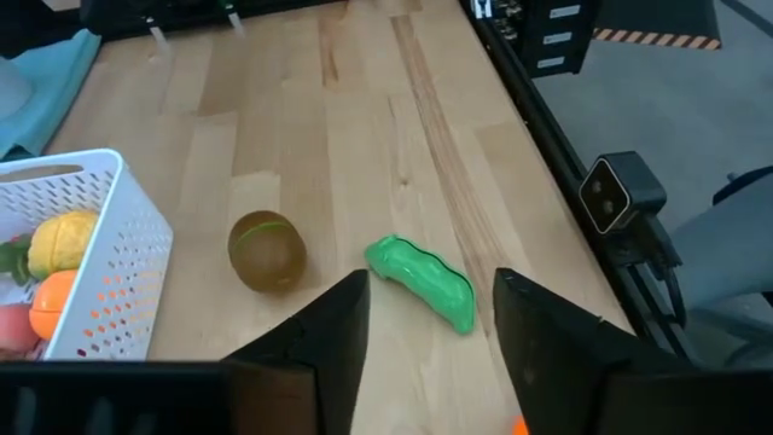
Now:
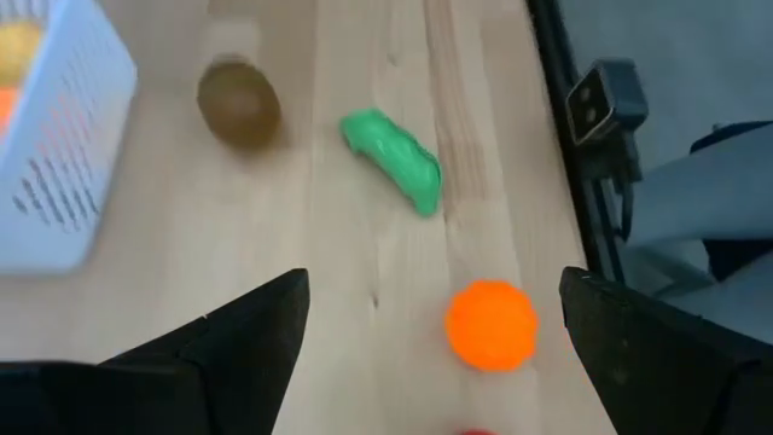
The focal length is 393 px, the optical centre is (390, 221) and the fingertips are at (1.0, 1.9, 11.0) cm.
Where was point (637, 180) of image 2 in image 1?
[676, 265]
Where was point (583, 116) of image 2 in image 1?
[601, 208]
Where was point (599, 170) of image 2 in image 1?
[632, 257]
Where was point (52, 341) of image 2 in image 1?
out of view
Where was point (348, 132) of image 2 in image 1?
[373, 260]
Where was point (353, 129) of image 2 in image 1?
[378, 257]
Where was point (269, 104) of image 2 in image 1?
[295, 247]
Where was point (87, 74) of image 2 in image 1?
[130, 250]
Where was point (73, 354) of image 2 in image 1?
out of view
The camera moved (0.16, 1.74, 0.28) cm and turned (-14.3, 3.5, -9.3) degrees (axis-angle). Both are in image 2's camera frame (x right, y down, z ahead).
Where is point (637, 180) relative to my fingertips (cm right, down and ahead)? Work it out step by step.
In image 1: (676, 265)
Lens distortion: small
Corrected for the turn = (676, 265) rotated by (14.3, -3.5, 9.3) degrees = (636, 209)
Disparity in y = 209 - 180 = 29 px
Pixels from centre = 209 - 221 = -12 px
Depth = (focal length * move down - pixels from centre * move ahead) / disparity = (393 * 1.74 - (-12) * 0.28) / 29 = (683.82 - (-3.36)) / 29 = 687.18 / 29 = 23.7 cm
Right of the camera ~ 15.1 cm
Down from the camera ~ -2.5 cm
Offset = (right, down, depth) - fingertips = (15.1, -2.5, 23.7) - (1.0, 1.9, 11.0) = (14.1, -4.4, 12.7) cm
Between the fingers? no
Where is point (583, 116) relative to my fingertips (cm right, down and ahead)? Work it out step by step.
In image 1: (601, 208)
Lens distortion: small
Corrected for the turn = (601, 208) rotated by (14.3, -3.5, 9.3) degrees = (584, 142)
Disparity in y = 142 - 116 = 26 px
Pixels from centre = 142 - 221 = -79 px
Depth = (focal length * move down - pixels from centre * move ahead) / disparity = (393 * 1.74 - (-79) * 0.28) / 26 = (683.82 - (-22.12)) / 26 = 705.94 / 26 = 27.2 cm
Right of the camera ~ 13.6 cm
Down from the camera ~ -7.4 cm
Offset = (right, down, depth) - fingertips = (13.6, -7.4, 27.2) - (1.0, 1.9, 11.0) = (12.6, -9.3, 16.2) cm
Between the fingers? no
